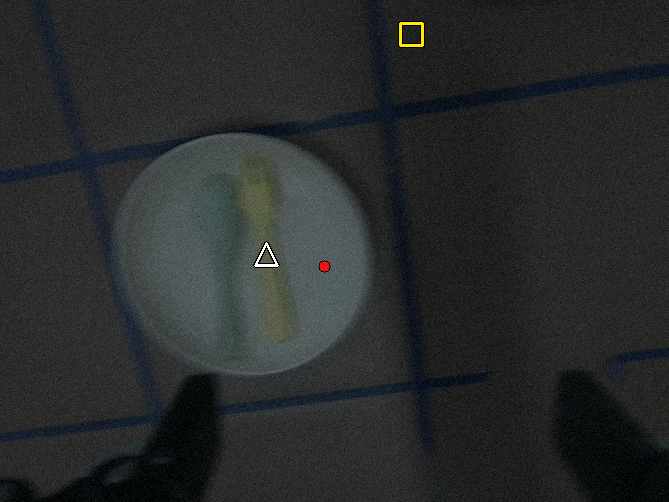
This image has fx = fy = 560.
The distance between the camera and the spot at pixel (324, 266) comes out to 467 mm.
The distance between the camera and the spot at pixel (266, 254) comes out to 453 mm.
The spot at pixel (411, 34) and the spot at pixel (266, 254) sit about 200 mm from each other.
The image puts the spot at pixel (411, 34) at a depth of 410 mm.
